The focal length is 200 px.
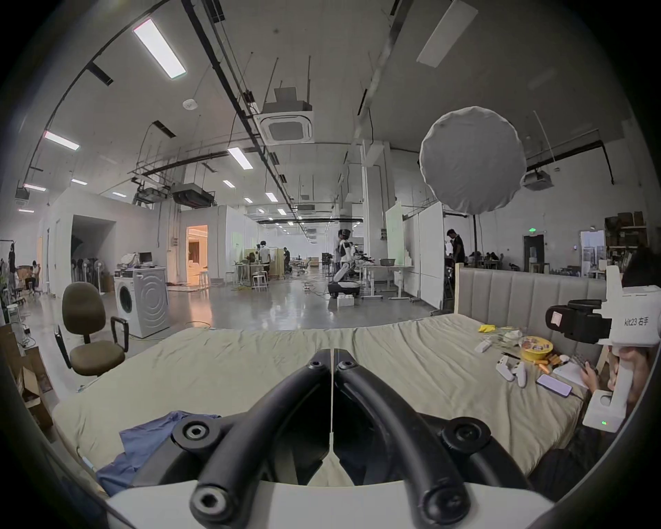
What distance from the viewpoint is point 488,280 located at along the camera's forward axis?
95.8 cm

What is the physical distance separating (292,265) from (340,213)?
2.750 meters

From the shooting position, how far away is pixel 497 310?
0.865m

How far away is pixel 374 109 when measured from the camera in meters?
4.189

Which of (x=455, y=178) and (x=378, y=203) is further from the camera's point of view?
(x=378, y=203)

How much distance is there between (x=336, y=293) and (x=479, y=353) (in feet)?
11.831

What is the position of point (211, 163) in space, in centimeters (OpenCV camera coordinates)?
(-448.1, -386.1, 587.0)

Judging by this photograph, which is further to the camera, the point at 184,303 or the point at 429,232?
the point at 184,303

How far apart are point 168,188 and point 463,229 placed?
41.008ft

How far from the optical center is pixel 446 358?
0.696 m

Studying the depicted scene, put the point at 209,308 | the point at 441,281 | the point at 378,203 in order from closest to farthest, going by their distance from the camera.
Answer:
the point at 441,281
the point at 209,308
the point at 378,203

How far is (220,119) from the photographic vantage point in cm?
398.5

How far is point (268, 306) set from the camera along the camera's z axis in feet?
12.555

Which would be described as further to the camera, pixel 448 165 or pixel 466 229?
pixel 466 229

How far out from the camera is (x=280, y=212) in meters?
7.600

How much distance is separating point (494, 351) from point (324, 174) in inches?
329.28

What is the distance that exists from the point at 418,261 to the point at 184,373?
391.0 cm

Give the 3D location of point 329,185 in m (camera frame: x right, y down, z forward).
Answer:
(-0.062, -3.457, 8.073)

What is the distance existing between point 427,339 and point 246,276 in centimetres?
645.0

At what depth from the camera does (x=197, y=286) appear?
5.577 meters

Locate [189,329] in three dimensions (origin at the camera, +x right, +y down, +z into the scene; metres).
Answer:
(-0.944, 0.426, 1.047)

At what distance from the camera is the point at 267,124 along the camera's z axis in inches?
106.03

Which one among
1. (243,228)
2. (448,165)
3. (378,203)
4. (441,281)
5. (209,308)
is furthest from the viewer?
(243,228)
